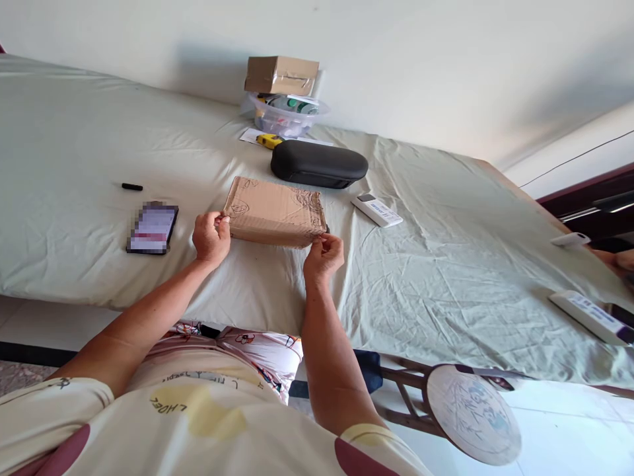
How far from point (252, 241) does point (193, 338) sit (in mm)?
296

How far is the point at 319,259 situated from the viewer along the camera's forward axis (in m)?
0.420

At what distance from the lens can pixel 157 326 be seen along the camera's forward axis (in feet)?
0.824

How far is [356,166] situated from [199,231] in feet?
1.807

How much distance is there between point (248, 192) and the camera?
1.349ft

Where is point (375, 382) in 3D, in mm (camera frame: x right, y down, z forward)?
(185, 661, 842)

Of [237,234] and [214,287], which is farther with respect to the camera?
[237,234]

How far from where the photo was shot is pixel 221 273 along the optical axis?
1.261 feet

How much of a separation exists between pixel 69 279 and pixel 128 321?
0.551 ft

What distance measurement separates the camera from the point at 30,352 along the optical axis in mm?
383

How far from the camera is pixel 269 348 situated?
0.426 metres

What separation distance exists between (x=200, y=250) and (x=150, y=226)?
16.2 cm

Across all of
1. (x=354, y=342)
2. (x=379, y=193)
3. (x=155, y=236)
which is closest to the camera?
(x=155, y=236)

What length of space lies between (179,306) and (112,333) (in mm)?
100

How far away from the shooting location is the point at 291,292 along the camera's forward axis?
0.437m

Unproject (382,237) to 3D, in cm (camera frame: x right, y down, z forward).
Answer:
(16.3, -0.3, 67.4)

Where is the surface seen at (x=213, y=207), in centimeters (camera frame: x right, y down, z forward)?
(-24.9, -10.5, 47.7)

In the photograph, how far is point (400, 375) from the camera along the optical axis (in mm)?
863

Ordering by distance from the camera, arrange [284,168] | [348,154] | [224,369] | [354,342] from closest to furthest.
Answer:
1. [224,369]
2. [354,342]
3. [284,168]
4. [348,154]

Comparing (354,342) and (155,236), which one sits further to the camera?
(354,342)

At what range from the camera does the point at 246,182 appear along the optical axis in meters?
0.429

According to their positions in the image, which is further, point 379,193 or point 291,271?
point 379,193

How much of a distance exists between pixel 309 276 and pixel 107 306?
0.368 m
